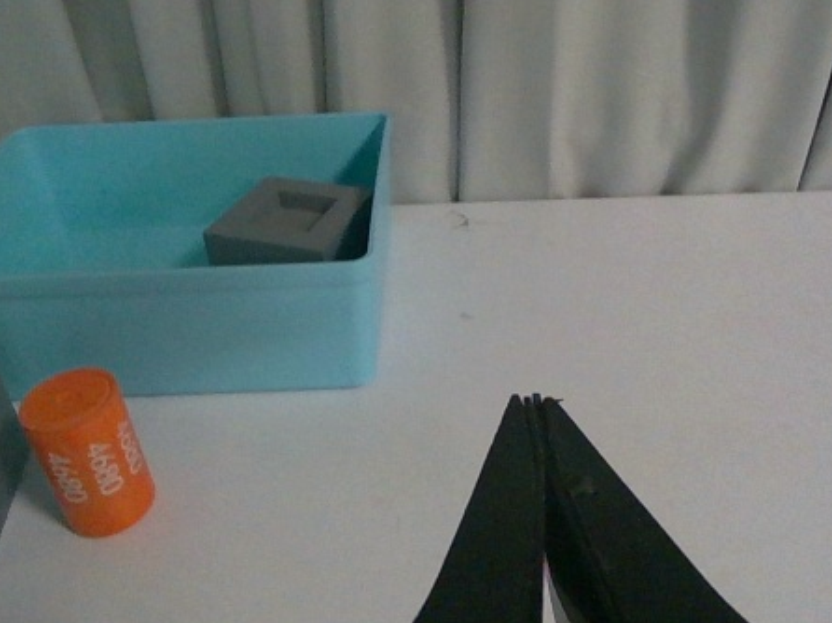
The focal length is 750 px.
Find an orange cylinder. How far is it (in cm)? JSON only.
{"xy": [75, 418], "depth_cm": 35.4}
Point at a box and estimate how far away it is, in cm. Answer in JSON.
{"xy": [58, 256], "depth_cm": 64.0}
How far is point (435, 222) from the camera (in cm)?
66.9
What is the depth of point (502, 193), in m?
0.70
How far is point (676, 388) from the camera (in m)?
0.48
